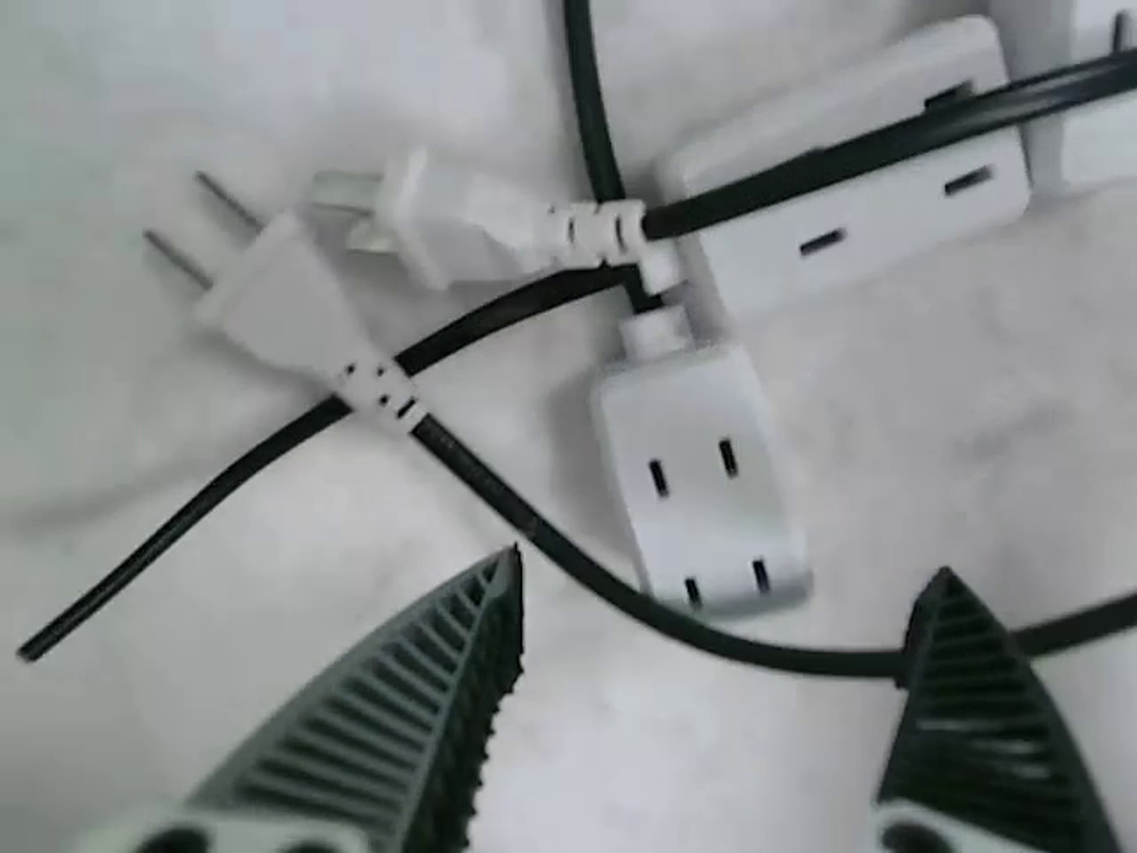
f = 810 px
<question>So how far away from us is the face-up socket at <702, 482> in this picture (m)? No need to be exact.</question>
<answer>0.13</answer>
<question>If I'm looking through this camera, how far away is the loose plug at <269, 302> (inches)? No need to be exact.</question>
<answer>5</answer>
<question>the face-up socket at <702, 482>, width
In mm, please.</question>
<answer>25</answer>
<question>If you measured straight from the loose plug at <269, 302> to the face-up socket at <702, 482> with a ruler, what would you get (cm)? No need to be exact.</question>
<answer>7</answer>
